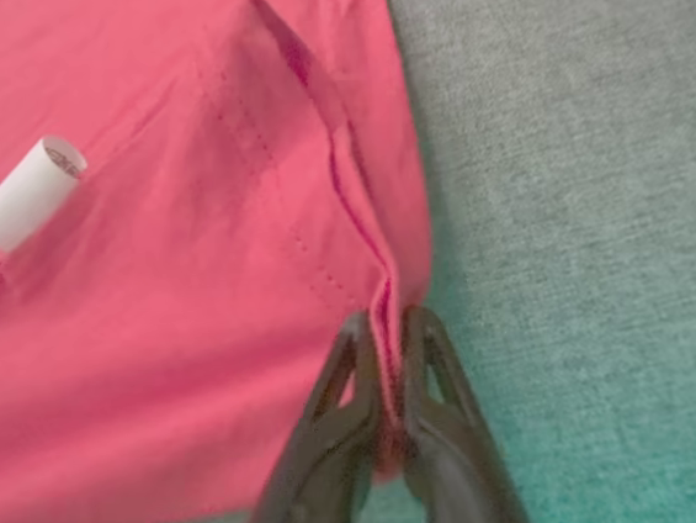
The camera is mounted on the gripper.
Q1. How much farther than the point at (541, 273) is the garment at (86, 317) from the camera (millimetres)?
A1. about 28mm

Q2. How much farther than the point at (405, 212) is the point at (63, 296) from the camera (millimetres)?
A2. about 26mm

Q3. Would the point at (246, 482) be more than 70mm from the camera in this shot? True or false?
A3. true

Q4. distance camera the point at (123, 343)
(Unit: millimetres)
A4. about 134mm

Q5. Tell me the distance from the camera to the point at (487, 38). (Unit: millimetres)
A5. about 139mm

Q6. Is the point at (5, 444) at less than 78mm from the camera? True or false?
A6. false

